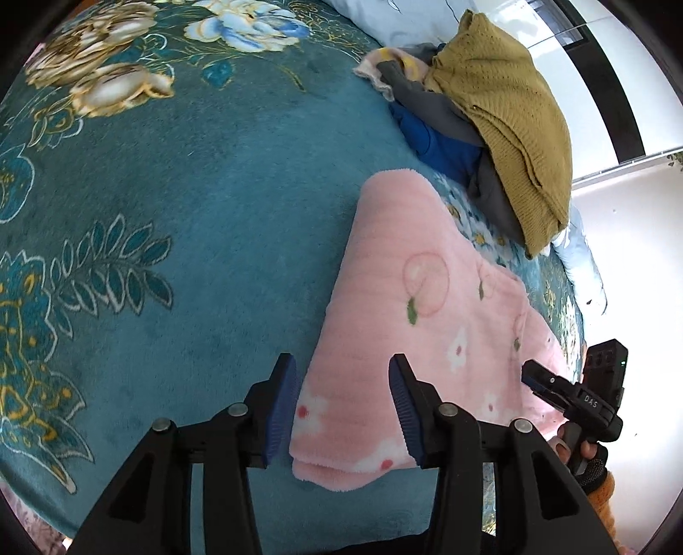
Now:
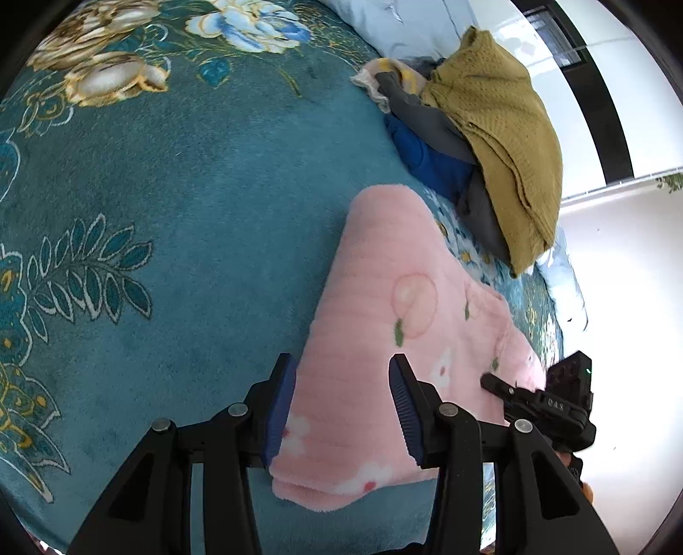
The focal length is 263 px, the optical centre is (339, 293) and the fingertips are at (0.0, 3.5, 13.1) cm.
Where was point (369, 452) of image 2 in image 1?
[386, 429]
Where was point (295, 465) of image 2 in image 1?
[313, 445]
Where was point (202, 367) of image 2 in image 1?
[223, 352]
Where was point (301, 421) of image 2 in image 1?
[318, 399]
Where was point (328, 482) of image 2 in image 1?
[346, 461]
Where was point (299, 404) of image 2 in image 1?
[316, 383]
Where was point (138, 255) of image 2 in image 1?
[158, 250]
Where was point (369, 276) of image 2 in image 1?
[381, 256]
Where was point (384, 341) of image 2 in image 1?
[397, 319]
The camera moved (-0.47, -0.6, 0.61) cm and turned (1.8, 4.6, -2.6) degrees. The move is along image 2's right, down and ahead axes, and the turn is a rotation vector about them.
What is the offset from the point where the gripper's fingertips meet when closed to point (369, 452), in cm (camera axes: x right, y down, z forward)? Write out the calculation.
Same point in image 1: (386, 429)
Lens distortion: too large to triangulate
Estimated depth ~ 12.6 cm
Right of the camera ~ 1.7 cm
Down from the camera ~ 8.8 cm
From the fingertips = (right, down, depth) - fingertips = (1.7, 8.8, 12.6) - (0.0, 3.5, 13.1) = (1.7, 5.3, -0.5) cm
Between the fingers? no
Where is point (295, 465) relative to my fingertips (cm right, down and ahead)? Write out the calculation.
Same point in image 1: (313, 445)
Lens distortion: too large to triangulate
Estimated depth ~ 11.7 cm
Right of the camera ~ -2.4 cm
Down from the camera ~ 9.2 cm
From the fingertips = (right, down, depth) - fingertips = (-2.4, 9.2, 11.7) - (0.0, 3.5, 13.1) = (-2.4, 5.7, -1.4) cm
Between the fingers? no
